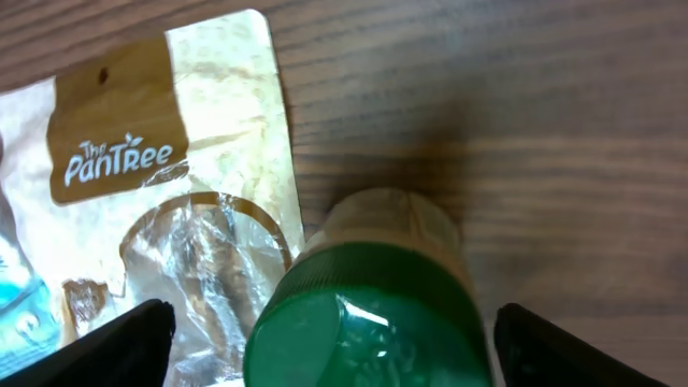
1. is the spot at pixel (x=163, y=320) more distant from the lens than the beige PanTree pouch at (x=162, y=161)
no
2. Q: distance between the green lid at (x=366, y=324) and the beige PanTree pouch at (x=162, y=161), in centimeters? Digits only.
12.1
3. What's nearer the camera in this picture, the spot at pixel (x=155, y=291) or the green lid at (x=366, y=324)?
green lid at (x=366, y=324)
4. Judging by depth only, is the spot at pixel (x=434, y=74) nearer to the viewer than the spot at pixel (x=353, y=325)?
no
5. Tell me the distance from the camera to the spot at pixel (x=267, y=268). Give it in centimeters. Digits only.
17.1
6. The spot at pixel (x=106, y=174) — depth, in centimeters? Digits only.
15.5
